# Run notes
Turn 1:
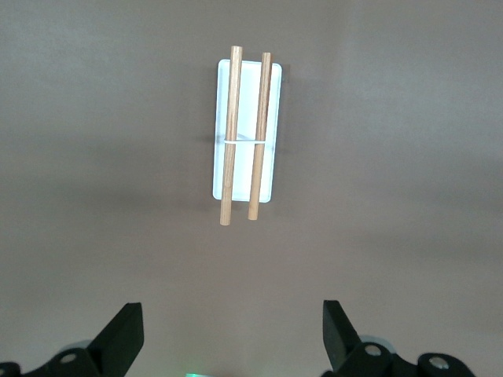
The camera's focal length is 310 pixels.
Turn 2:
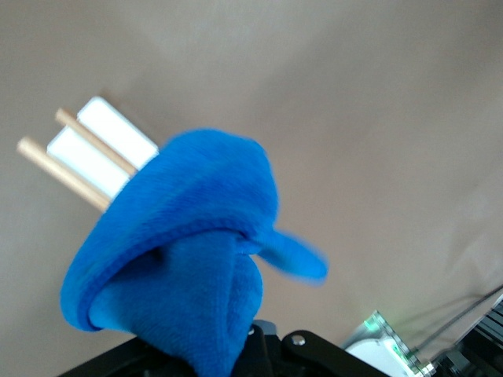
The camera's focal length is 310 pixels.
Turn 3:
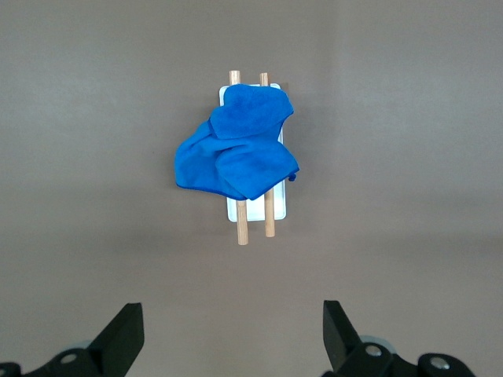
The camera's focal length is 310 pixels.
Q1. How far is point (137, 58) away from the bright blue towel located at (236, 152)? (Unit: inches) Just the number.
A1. 11

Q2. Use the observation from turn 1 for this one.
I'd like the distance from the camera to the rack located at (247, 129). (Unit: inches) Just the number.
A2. 19

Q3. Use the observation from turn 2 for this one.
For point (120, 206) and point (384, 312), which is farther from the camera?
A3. point (384, 312)

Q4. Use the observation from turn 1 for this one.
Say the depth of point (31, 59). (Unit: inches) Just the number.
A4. 20

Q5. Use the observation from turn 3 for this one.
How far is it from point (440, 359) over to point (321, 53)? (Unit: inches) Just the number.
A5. 20

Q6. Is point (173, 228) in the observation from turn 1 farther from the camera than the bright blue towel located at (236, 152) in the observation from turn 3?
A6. Yes.

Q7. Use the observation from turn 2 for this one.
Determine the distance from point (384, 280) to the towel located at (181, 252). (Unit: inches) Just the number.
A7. 24

